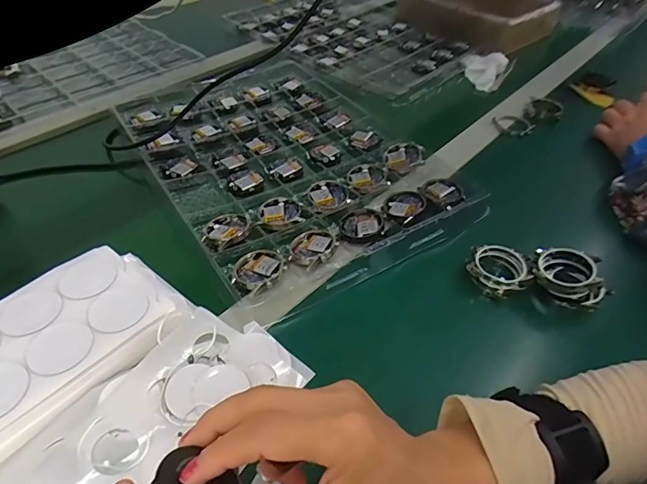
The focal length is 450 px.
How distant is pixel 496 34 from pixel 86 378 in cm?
85.0

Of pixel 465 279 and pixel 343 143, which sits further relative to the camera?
pixel 343 143

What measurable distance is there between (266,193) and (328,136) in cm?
14.0

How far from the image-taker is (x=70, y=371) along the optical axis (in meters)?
0.31

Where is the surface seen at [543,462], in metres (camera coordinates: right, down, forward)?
(0.117, 0.118, 0.238)

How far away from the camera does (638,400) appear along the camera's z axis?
0.26m

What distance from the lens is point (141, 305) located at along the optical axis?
0.35 meters

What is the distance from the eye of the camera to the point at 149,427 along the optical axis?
310 mm

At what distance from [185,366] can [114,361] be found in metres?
0.05

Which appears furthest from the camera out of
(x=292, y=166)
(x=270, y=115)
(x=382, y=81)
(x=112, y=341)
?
(x=382, y=81)

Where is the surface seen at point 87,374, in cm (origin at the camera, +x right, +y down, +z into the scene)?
(-16.7, 9.4, 31.6)

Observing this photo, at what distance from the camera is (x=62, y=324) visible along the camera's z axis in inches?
13.19

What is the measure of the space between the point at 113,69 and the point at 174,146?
0.26 meters

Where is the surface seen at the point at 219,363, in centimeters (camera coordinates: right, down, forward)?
(-7.8, 9.2, 33.8)

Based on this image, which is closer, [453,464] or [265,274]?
[453,464]

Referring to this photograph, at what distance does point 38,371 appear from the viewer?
1.015ft

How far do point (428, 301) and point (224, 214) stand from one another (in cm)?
22.9

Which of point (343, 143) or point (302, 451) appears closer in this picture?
point (302, 451)

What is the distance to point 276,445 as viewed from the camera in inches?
7.51

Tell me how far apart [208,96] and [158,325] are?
43.2 cm

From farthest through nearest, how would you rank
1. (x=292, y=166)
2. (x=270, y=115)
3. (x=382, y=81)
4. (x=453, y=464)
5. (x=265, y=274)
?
(x=382, y=81), (x=270, y=115), (x=292, y=166), (x=265, y=274), (x=453, y=464)

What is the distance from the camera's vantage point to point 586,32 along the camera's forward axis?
2.785ft

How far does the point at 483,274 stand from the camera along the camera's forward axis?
1.344ft
